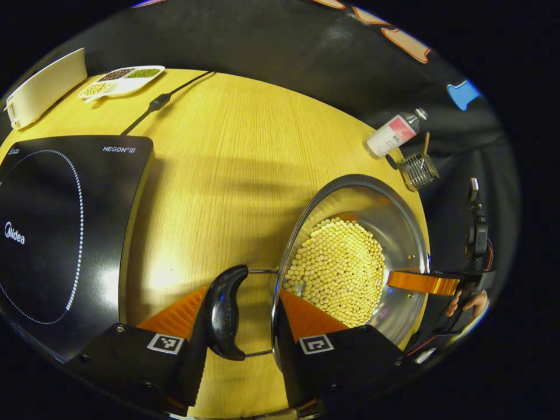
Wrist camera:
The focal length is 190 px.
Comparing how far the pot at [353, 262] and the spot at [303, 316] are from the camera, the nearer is the spot at [303, 316].
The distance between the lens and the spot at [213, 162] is 200 mm.
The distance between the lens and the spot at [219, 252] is 169 mm.
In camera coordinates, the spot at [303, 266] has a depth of 198 mm.
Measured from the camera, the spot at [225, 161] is 208 mm away.
